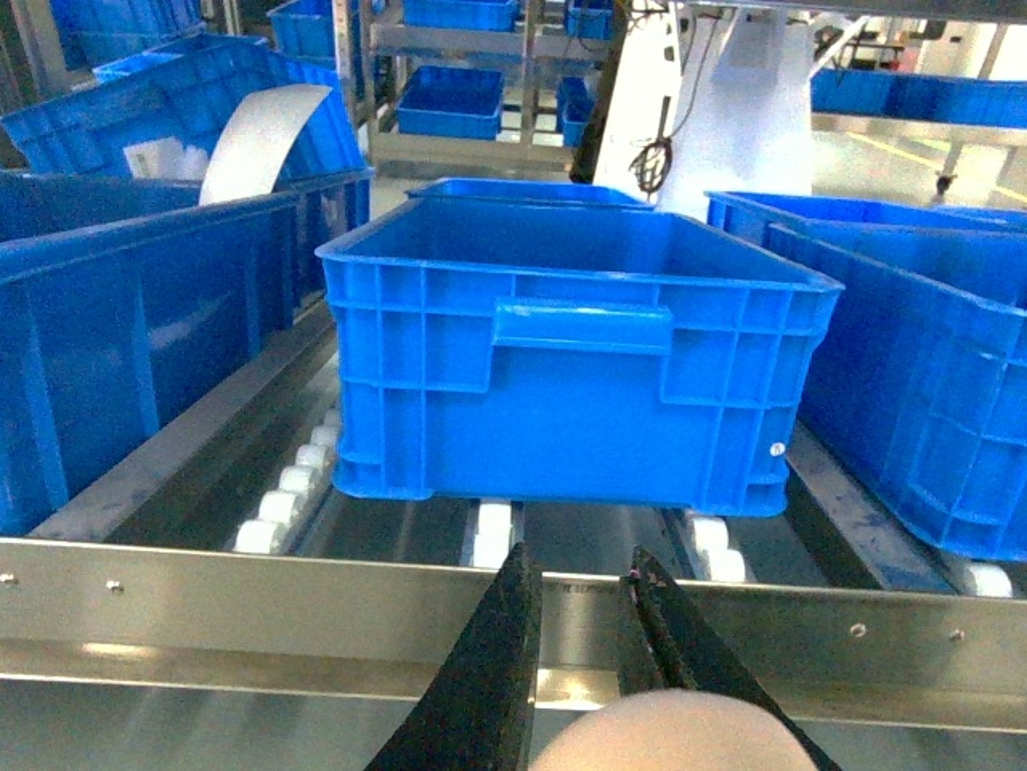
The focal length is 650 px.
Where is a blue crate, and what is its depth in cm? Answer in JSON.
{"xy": [536, 352], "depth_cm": 39.5}
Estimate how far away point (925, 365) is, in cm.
43.7
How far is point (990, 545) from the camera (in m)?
0.408
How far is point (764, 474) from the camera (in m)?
0.431
